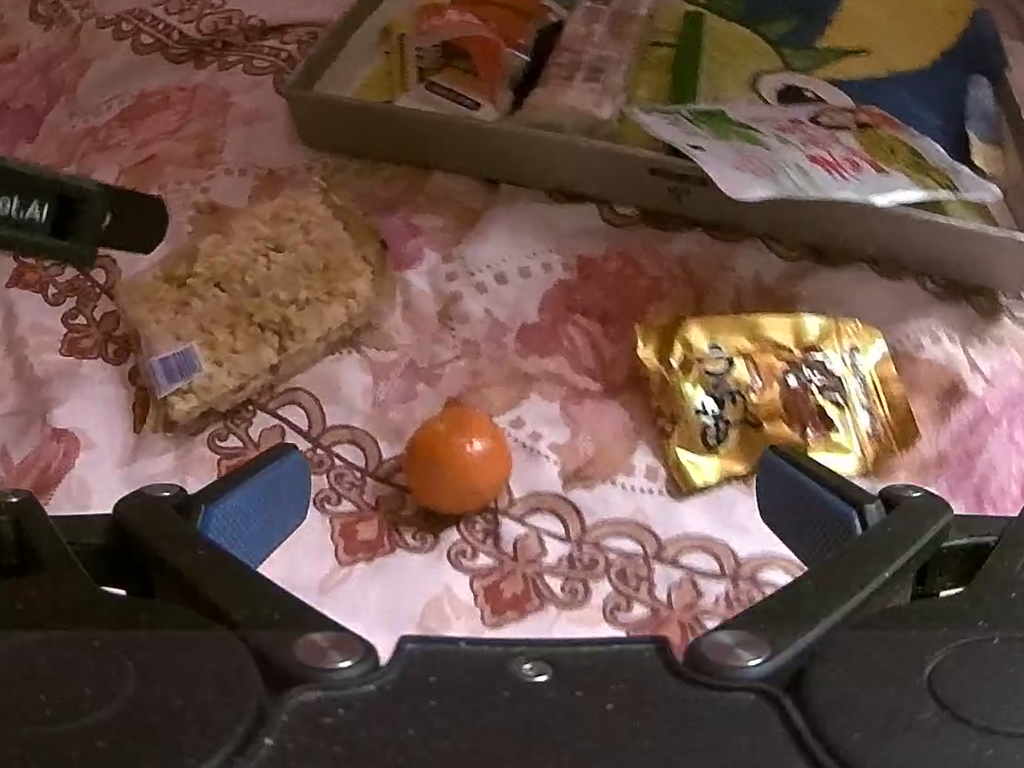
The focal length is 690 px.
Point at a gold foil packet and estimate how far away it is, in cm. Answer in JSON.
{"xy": [780, 396], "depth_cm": 22.5}
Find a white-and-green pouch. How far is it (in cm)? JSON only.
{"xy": [813, 162], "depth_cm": 24.5}
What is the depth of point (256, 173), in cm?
31.1
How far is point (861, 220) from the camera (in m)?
0.252
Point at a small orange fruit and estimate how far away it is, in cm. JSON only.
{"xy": [456, 460], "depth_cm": 20.3}
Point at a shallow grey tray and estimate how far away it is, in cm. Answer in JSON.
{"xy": [487, 162], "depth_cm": 29.6}
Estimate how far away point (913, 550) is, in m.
0.072
